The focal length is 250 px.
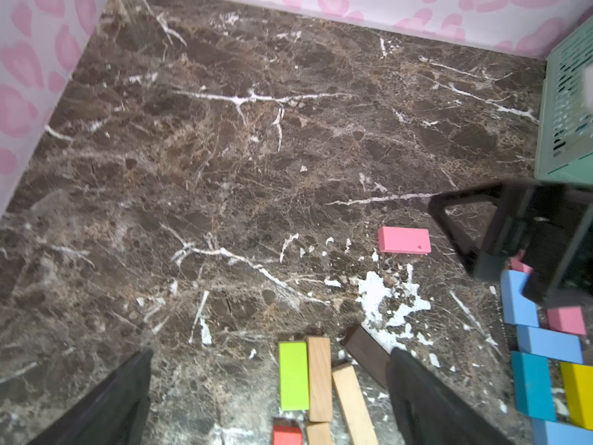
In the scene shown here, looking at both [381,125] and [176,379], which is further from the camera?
[381,125]

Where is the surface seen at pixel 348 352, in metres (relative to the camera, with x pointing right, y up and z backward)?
(0.058, -0.142, -0.298)

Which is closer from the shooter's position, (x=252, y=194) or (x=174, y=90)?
(x=252, y=194)

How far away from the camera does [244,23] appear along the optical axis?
1.385 ft

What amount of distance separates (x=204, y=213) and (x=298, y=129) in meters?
0.182

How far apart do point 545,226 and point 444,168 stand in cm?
25.9

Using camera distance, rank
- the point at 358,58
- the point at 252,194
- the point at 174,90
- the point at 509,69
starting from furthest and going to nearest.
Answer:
1. the point at 509,69
2. the point at 358,58
3. the point at 174,90
4. the point at 252,194

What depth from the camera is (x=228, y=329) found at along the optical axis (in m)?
0.282

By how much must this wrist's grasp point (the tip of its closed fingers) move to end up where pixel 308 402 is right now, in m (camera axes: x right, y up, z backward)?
(0.021, -0.126, -0.169)

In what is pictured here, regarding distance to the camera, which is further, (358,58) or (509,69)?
(509,69)

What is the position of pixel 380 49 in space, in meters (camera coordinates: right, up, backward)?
(0.142, 0.281, -0.449)

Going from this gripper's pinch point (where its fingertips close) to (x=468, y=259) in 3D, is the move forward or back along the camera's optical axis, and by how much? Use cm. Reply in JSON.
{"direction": "forward", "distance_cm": 9.4}

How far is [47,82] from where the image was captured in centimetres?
35.0

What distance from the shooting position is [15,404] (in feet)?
0.740

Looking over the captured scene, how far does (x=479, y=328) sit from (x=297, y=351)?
0.231m

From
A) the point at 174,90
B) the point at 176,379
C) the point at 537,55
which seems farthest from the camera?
the point at 537,55

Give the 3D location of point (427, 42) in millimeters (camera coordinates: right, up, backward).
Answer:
(230, 301, -472)

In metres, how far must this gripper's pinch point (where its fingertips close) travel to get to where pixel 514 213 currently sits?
0.163

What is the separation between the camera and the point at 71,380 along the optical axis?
240 millimetres

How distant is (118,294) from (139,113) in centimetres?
24.0

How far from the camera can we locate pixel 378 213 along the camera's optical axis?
0.356 metres

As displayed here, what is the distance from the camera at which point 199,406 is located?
0.840ft

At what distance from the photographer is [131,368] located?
75mm

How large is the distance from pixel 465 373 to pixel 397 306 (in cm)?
9.9

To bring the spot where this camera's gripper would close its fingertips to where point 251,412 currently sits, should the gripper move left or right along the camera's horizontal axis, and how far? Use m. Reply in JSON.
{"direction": "left", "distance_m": 0.039}

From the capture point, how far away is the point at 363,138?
390 mm
